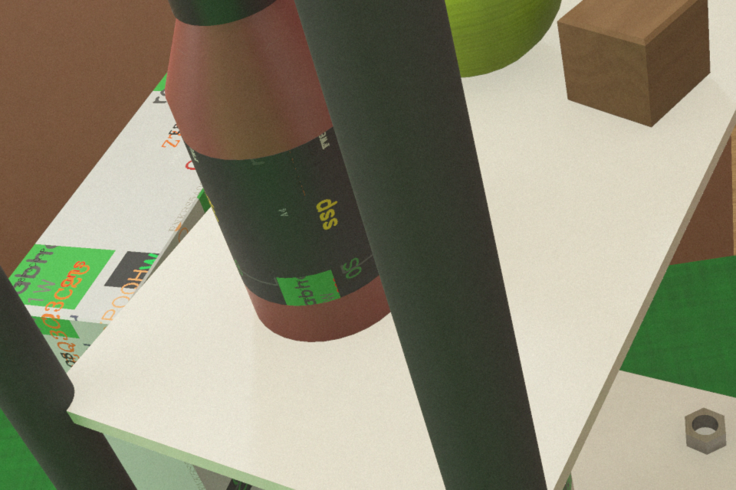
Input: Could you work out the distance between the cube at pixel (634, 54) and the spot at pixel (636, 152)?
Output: Somewhere around 3.0 centimetres.
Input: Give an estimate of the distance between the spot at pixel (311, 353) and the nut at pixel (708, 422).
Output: I'd say 32.1 centimetres.
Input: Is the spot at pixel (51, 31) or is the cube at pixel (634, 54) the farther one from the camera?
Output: The spot at pixel (51, 31) is farther.
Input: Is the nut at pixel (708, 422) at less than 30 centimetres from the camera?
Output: No
